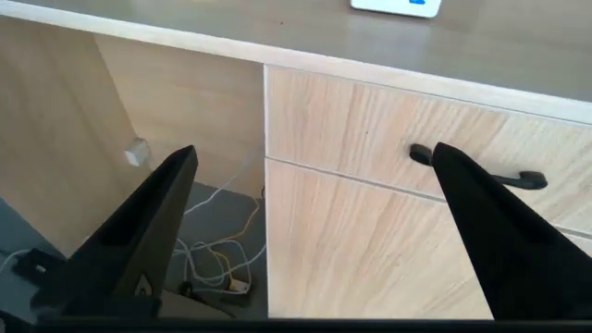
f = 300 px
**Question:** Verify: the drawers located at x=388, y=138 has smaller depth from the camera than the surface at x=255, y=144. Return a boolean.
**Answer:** true

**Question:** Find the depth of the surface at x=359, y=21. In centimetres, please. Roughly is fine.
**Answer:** ~36 cm

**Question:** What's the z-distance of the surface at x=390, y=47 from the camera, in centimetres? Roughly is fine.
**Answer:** ~32 cm

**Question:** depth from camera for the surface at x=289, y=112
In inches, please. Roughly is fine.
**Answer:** ~14 in

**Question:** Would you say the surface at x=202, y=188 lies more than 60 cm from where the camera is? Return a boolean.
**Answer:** true

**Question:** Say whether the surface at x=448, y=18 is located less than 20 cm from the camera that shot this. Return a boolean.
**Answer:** false

